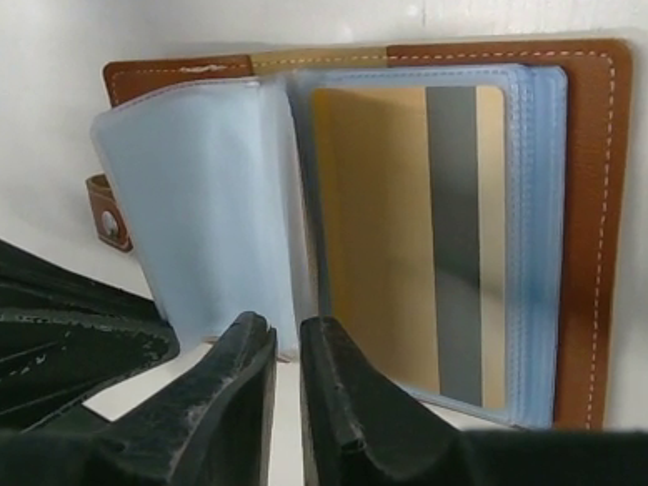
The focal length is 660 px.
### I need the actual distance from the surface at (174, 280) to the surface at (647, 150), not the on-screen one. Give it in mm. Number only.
135

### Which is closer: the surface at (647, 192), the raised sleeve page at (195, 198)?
surface at (647, 192)

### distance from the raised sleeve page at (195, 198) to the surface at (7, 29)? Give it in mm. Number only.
130

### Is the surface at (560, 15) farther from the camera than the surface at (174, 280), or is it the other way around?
surface at (174, 280)

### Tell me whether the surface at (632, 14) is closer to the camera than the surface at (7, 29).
Yes

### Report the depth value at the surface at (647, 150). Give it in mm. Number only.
148

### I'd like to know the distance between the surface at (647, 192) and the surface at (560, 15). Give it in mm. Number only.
45

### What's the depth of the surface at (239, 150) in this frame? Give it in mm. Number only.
177

